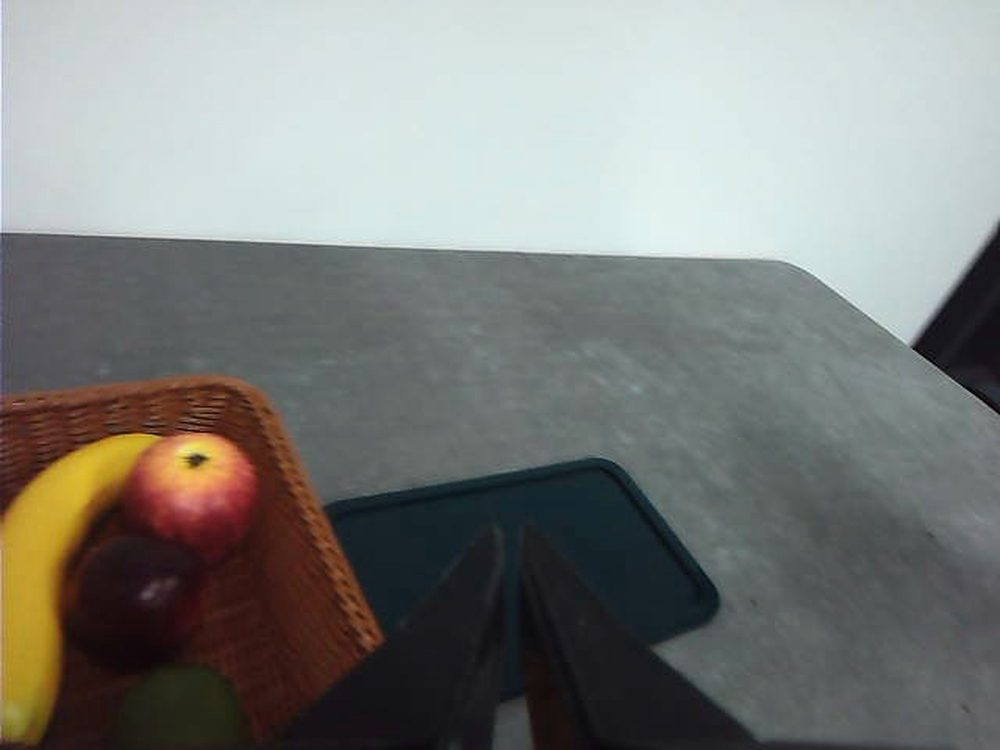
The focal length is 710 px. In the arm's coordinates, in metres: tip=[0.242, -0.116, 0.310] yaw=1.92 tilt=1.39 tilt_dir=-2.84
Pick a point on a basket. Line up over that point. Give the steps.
Basket: at (289, 621)
Where the gripper would land: below the picture
Gap right in the picture ≈ -0.063 m
Gap up in the picture ≈ 0.175 m
Picture right, in the arm's axes = (cos(yaw), sin(yaw)) = (cos(1.92), sin(1.92)) = (-0.342, 0.940)
Picture up, in the arm's axes = (-sin(yaw), cos(yaw)) = (-0.940, -0.342)
Move = gap right × picture right + gap up × picture up = -0.063 × (-0.342, 0.940) + 0.175 × (-0.940, -0.342) = (-0.143, -0.119) m
Goal = tip + move = (0.242, -0.116) + (-0.143, -0.119) = (0.099, -0.235) m
Distance to move = √((-0.143)² + (-0.119)²) = 0.186 m
Already lined up (within 0.02 m)? 0.186 ≥ 0.02, so no
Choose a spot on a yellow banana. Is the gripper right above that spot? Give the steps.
Yellow banana: at (47, 522)
Where the gripper would land: below the picture
Gap right in the picture ≈ -0.192 m
Gap up in the picture ≈ 0.184 m
Picture right, in the arm's axes = (cos(yaw), sin(yaw)) = (cos(1.92), sin(1.92)) = (-0.342, 0.940)
Picture up, in the arm's axes = (-sin(yaw), cos(yaw)) = (-0.940, -0.342)
Move = gap right × picture right + gap up × picture up = -0.192 × (-0.342, 0.940) + 0.184 × (-0.940, -0.342) = (-0.107, -0.243) m
Goal = tip + move = (0.242, -0.116) + (-0.107, -0.243) = (0.135, -0.359) m
Distance to move = √((-0.107)² + (-0.243)²) = 0.266 m
Lined up (within 0.02 m)? 0.266 ≥ 0.02, so no
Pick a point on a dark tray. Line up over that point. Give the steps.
Dark tray: at (400, 538)
Where the gripper would land: below the picture
Gap right in the picture ≈ -0.012 m
Gap up in the picture ≈ 0.272 m
Picture right, in the arm's axes = (cos(yaw), sin(yaw)) = (cos(1.92), sin(1.92)) = (-0.342, 0.940)
Picture up, in the arm's axes = (-sin(yaw), cos(yaw)) = (-0.940, -0.342)
Move = gap right × picture right + gap up × picture up = -0.012 × (-0.342, 0.940) + 0.272 × (-0.940, -0.342) = (-0.252, -0.104) m
Goal = tip + move = (0.242, -0.116) + (-0.252, -0.104) = (-0.010, -0.220) m
Distance to move = √((-0.252)² + (-0.104)²) = 0.273 m
Already lined up (within 0.02 m)? 0.273 ≥ 0.02, so no
